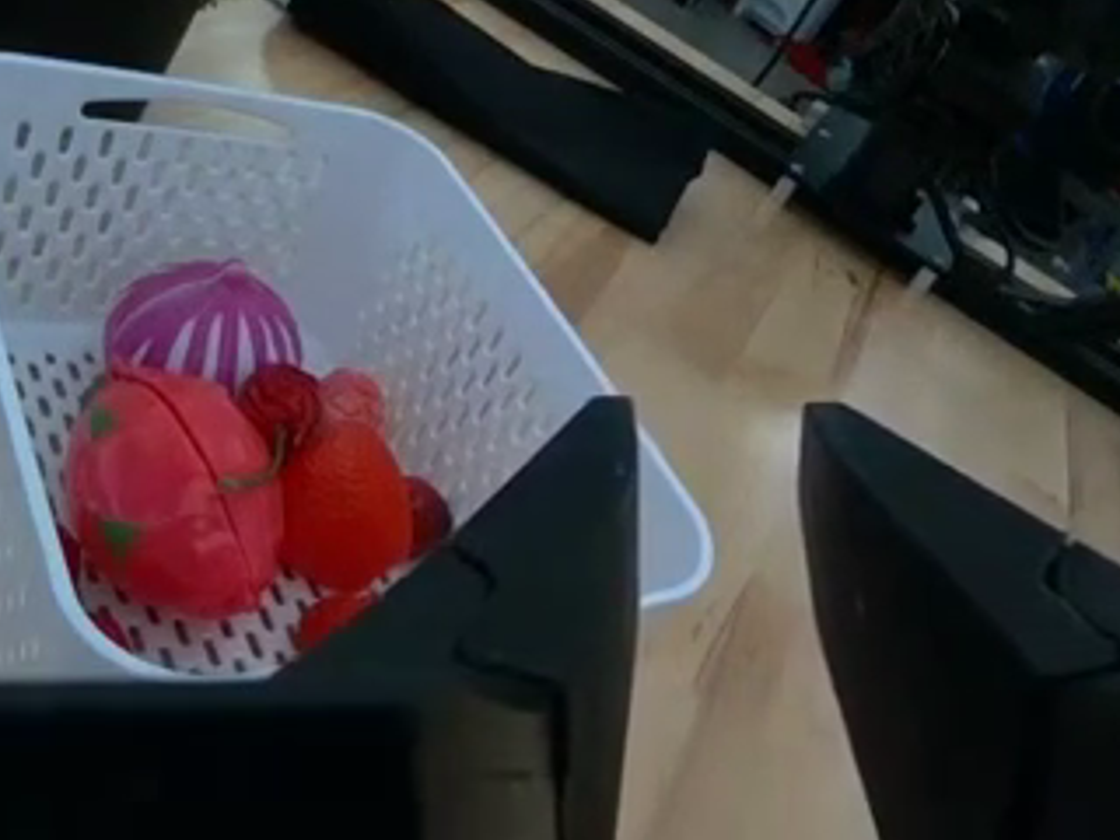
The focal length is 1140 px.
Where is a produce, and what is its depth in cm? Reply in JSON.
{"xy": [176, 495], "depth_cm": 25.8}
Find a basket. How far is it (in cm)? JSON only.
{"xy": [302, 187], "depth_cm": 35.9}
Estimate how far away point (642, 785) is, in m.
0.311
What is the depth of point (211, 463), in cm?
26.4
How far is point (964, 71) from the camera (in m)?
0.685
